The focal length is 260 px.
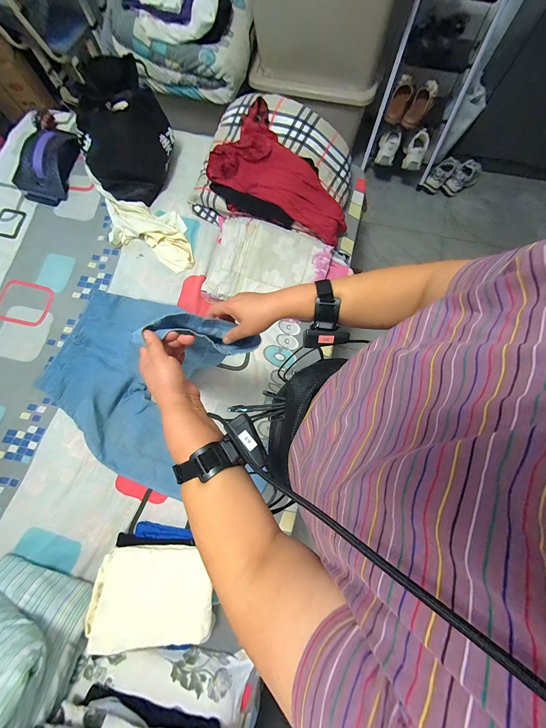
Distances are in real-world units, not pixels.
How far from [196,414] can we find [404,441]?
24.5 centimetres

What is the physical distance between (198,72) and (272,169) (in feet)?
3.32

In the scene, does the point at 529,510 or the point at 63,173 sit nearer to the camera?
the point at 529,510

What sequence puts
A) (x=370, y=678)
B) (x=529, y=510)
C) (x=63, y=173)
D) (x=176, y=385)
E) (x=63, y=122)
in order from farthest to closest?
1. (x=63, y=122)
2. (x=63, y=173)
3. (x=176, y=385)
4. (x=370, y=678)
5. (x=529, y=510)

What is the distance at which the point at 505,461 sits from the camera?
0.14 meters

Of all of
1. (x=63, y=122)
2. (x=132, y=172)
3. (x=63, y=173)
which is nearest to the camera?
(x=132, y=172)

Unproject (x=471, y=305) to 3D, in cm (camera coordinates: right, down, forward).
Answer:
(17.2, -5.1, 22.4)

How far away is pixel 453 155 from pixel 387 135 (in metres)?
0.46

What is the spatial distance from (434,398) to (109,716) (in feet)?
3.37

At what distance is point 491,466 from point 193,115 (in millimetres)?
2132

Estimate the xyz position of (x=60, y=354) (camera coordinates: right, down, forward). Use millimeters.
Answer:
(-771, -35, 938)

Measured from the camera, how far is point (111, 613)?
0.67 m

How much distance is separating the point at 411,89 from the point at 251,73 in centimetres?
88.5

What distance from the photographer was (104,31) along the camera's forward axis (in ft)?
4.48

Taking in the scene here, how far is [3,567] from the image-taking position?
76.2 centimetres

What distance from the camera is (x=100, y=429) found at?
33.77 inches

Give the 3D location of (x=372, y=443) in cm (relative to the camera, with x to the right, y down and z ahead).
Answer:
(8.6, 6.8, 22.2)

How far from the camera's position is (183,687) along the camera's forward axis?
0.66 m

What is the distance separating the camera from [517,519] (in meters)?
0.12

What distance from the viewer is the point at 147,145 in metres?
1.01

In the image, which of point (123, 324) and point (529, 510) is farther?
point (123, 324)

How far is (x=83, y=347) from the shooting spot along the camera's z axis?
37.03 inches

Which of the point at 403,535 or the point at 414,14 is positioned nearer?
the point at 403,535
